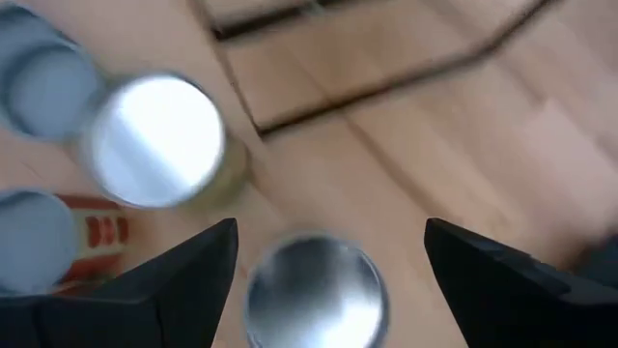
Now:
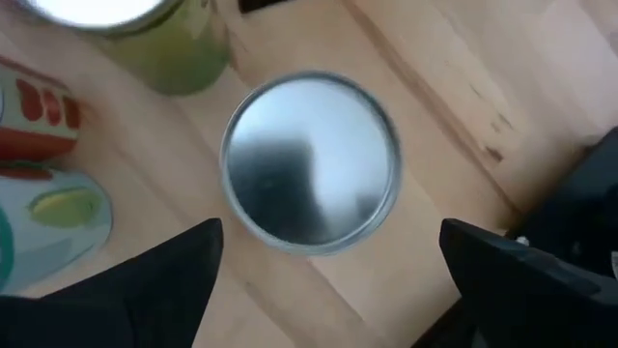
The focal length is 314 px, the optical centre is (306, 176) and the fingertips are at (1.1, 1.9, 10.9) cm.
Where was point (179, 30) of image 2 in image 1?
[216, 187]
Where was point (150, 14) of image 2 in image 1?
[198, 186]
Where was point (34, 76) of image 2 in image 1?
[97, 208]
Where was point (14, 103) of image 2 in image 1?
[83, 238]
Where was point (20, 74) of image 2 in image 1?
[88, 211]
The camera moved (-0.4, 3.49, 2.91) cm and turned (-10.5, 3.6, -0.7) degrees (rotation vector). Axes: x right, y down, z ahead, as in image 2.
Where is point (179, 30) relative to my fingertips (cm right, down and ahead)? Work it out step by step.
Match in image 1: (216, 187)
Lens distortion: small
Without the rotation = (216, 187) rotated by (10.5, -3.6, 0.7) degrees = (193, 127)
Parallax in y = 127 - 30 = 97 px
Pixels from centre = 127 - 176 = -49 px
Depth = (focal length * move down - pixels from centre * move ahead) / parallax = (314 * 3.49 - (-49) * 2.91) / 97 = (1095.86 - (-142.59)) / 97 = 1238.45 / 97 = 12.8 cm
Right of the camera = (x - centre x) * depth / focal length = (179 - 306) * 12.8 / 314 = -5.2 cm
Down from the camera = (y - centre y) * depth / focal length = (30 - 176) * 12.8 / 314 = -6.0 cm
Offset = (right, down, depth) - fingertips = (-5.2, -6.0, 12.8) - (1.1, 1.9, 10.9) = (-6.3, -7.9, 1.9) cm
Between the fingers? no
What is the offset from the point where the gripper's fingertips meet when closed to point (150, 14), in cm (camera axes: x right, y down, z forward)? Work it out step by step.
Match in image 1: (198, 186)
Lens distortion: small
Without the rotation = (198, 186) rotated by (10.5, -3.6, 0.7) degrees = (174, 126)
Parallax in y = 126 - 14 = 112 px
Pixels from centre = 126 - 176 = -50 px
Depth = (focal length * move down - pixels from centre * move ahead) / parallax = (314 * 3.49 - (-50) * 2.91) / 112 = (1095.86 - (-145.5)) / 112 = 1241.36 / 112 = 11.1 cm
Right of the camera = (x - centre x) * depth / focal length = (150 - 306) * 11.1 / 314 = -5.5 cm
Down from the camera = (y - centre y) * depth / focal length = (14 - 176) * 11.1 / 314 = -5.7 cm
Offset = (right, down, depth) - fingertips = (-5.5, -5.7, 11.1) - (1.1, 1.9, 10.9) = (-6.6, -7.6, 0.2) cm
Between the fingers? no
